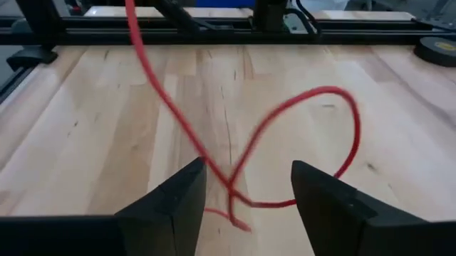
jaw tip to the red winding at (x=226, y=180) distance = 10.4 centimeters
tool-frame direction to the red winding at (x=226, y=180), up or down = down
